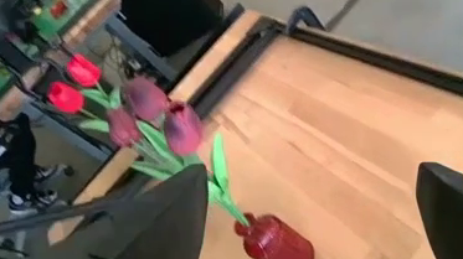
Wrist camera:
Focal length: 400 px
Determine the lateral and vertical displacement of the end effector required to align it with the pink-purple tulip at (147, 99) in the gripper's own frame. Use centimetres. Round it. 13 centimetres to the left / 7 centimetres down
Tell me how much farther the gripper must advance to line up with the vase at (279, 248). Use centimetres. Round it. 30 centimetres
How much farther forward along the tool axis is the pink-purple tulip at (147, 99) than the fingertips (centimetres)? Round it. 27 centimetres
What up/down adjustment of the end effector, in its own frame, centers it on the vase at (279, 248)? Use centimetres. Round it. 27 centimetres down
